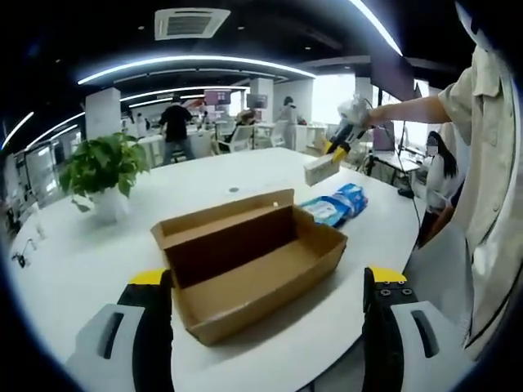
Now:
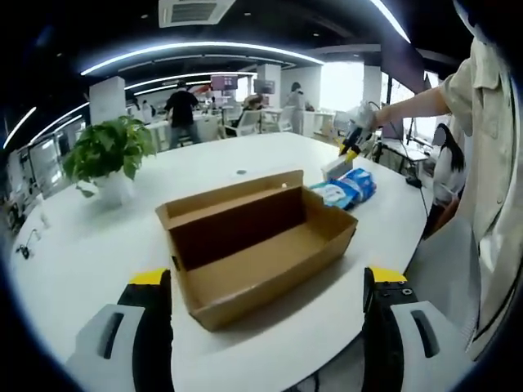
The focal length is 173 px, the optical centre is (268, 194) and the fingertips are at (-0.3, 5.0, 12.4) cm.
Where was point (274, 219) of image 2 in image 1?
[267, 237]
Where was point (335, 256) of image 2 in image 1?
[327, 270]
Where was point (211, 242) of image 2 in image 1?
[205, 260]
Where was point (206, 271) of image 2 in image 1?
[201, 288]
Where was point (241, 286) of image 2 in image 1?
[236, 304]
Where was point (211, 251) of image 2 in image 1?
[205, 269]
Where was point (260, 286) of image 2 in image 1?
[253, 303]
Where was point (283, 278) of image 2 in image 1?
[276, 295]
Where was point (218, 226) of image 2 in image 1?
[212, 245]
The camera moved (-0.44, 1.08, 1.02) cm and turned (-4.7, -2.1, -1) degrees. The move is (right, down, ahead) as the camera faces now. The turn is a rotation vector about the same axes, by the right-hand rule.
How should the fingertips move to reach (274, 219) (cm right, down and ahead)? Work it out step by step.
In image 1: (267, 237)
Lens distortion: small
Corrected for the turn = (267, 237) rotated by (4.7, 2.1, 1) degrees = (273, 222)
Parallax in y = 222 - 219 = 3 px, too small to triangulate
Depth ~ 36.6 cm
Right of the camera ~ 1.5 cm
Down from the camera ~ 5.2 cm
From the fingertips = (right, down, depth) - fingertips = (1.5, 5.2, 36.6) - (-0.3, 5.0, 12.4) = (1.8, 0.2, 24.2) cm
Is that point where the fingertips would close? no
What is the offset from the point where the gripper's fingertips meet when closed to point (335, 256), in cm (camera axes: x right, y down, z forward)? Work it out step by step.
In image 1: (327, 270)
Lens distortion: too large to triangulate
Depth ~ 28.5 cm
Right of the camera ~ 12.3 cm
Down from the camera ~ 11.2 cm
From the fingertips = (right, down, depth) - fingertips = (12.3, 11.2, 28.5) - (-0.3, 5.0, 12.4) = (12.6, 6.2, 16.1) cm
Is that point where the fingertips would close? no
